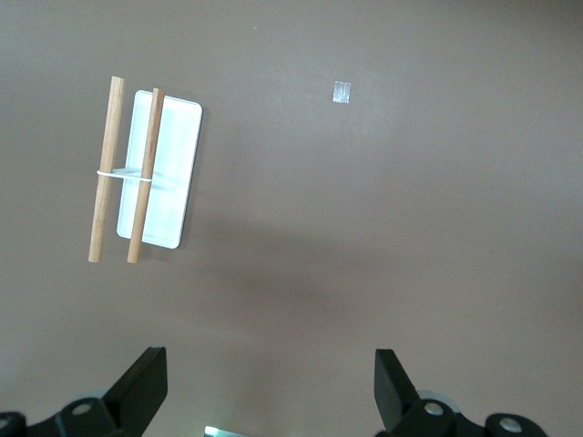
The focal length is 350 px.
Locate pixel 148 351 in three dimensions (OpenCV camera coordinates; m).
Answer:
(-0.058, 0.052, 0.140)

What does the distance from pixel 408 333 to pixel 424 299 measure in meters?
0.066

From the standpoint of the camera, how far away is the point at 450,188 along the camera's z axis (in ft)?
1.844

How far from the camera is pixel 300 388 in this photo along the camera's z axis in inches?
25.04

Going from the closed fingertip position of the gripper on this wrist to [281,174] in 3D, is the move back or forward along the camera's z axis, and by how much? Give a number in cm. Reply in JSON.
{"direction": "forward", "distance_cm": 40.3}

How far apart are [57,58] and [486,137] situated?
2.233 ft

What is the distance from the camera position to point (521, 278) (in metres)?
0.585

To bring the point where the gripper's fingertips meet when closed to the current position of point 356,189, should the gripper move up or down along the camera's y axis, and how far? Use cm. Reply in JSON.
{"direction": "up", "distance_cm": 11.5}

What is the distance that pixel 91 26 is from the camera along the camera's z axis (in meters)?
0.536

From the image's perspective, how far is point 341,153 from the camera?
0.558 m

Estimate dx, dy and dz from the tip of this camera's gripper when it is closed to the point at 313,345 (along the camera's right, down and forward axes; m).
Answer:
(0.044, 0.154, 0.455)

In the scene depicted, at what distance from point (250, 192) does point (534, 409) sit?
0.633 metres

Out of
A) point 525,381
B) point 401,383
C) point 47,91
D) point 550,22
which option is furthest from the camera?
point 525,381

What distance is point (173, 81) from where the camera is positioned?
54.7 centimetres

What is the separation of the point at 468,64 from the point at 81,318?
76.9 cm

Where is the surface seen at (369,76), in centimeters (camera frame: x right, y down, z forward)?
(11.4, -22.3, 53.6)

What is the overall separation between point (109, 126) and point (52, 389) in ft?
1.750

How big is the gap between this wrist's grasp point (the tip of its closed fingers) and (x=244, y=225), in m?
0.430

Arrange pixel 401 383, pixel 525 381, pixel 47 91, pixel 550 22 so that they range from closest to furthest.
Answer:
pixel 401 383 < pixel 550 22 < pixel 47 91 < pixel 525 381

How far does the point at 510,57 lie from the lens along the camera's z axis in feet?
1.718

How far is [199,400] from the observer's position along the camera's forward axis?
64.8cm

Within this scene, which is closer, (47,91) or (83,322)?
(47,91)

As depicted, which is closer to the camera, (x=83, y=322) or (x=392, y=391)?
(x=392, y=391)

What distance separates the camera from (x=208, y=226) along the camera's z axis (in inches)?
23.09

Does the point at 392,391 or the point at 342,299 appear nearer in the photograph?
the point at 392,391

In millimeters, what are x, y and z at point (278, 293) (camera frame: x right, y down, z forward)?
(-27, 122, 604)

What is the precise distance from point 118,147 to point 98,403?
540 millimetres
